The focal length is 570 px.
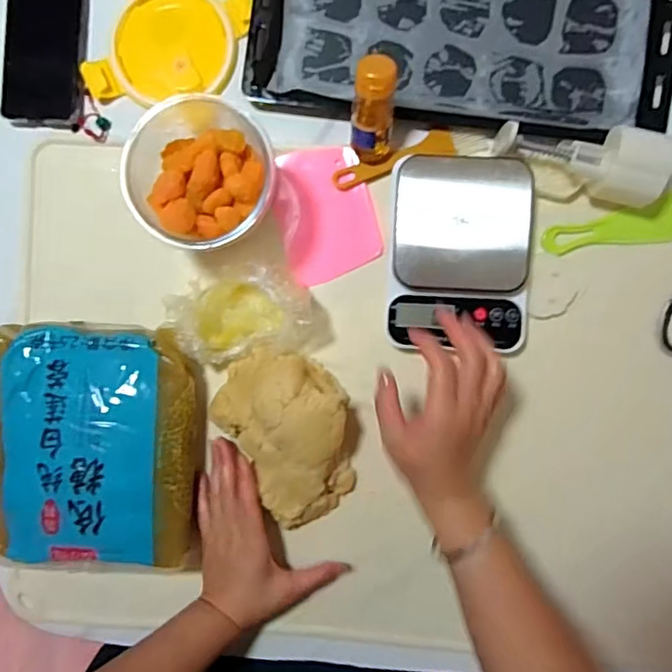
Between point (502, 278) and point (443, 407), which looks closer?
point (443, 407)

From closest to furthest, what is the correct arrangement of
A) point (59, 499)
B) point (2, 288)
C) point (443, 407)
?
point (443, 407) → point (59, 499) → point (2, 288)

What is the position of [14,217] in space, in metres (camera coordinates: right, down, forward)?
(-0.326, -0.120, 0.570)

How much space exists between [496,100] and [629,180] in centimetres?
14.4

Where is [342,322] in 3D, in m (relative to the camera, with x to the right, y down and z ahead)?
(0.005, -0.013, 0.567)

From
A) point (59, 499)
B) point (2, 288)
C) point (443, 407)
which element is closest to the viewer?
point (443, 407)

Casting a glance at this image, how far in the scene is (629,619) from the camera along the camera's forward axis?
629mm

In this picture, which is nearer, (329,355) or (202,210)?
(202,210)

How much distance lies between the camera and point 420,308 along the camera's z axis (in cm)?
53.8

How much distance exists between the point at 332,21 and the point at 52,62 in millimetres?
274

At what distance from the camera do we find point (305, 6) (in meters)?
0.553

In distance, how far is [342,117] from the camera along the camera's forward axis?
55.1 centimetres

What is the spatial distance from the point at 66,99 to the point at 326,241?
0.290 meters

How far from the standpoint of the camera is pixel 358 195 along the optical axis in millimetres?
553

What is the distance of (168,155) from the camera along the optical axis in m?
0.493

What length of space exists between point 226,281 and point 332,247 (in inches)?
4.25

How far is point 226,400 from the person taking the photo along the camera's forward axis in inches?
21.46

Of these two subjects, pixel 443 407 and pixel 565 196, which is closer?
pixel 443 407

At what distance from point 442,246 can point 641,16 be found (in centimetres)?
28.1

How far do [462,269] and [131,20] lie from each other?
0.397 metres

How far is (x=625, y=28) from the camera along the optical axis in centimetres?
54.6

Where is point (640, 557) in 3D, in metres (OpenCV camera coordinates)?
(0.331, 0.242, 0.639)

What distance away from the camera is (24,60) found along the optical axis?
21.66 inches
